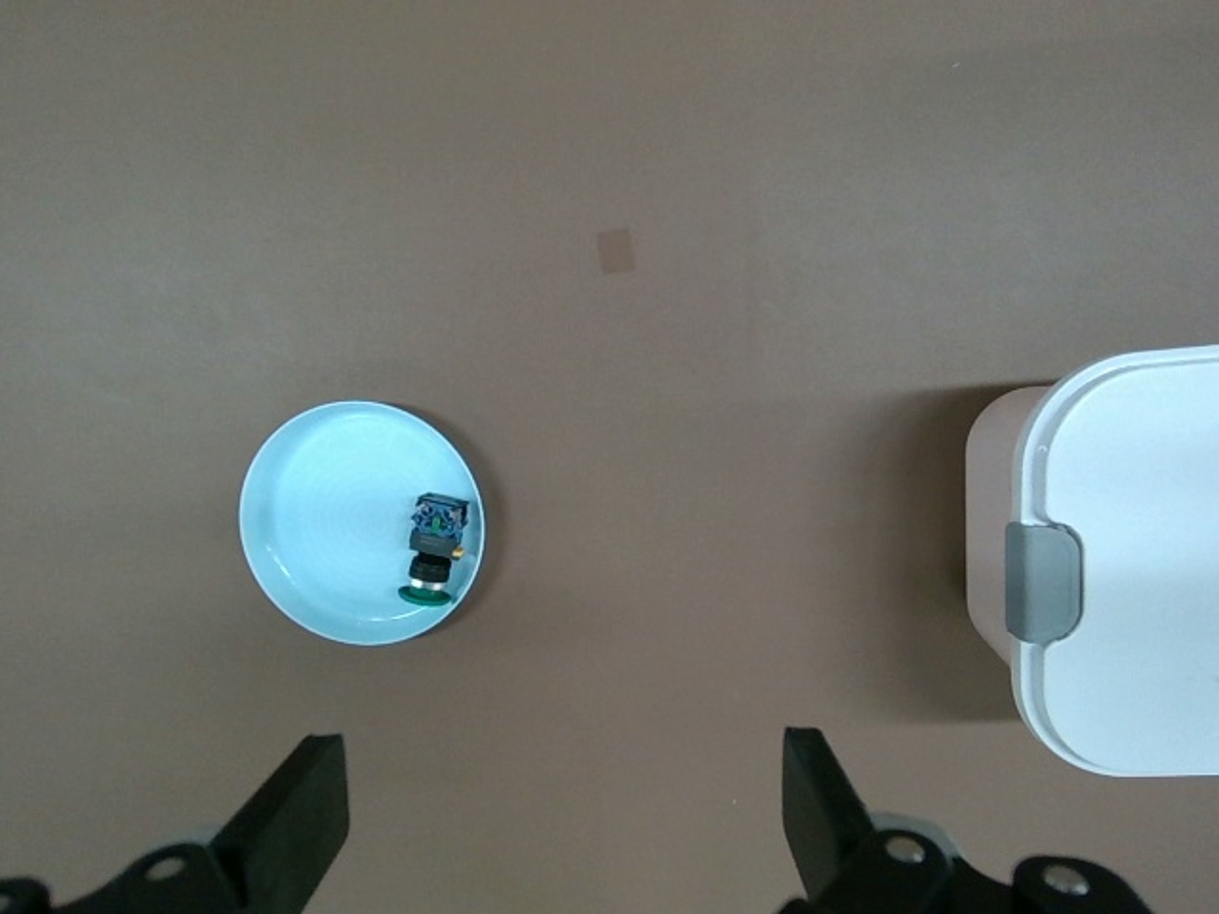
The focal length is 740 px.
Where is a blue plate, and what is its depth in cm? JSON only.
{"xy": [336, 480], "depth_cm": 56.1}
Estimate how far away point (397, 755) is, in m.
0.590
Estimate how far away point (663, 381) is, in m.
0.541
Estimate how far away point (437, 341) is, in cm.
54.5
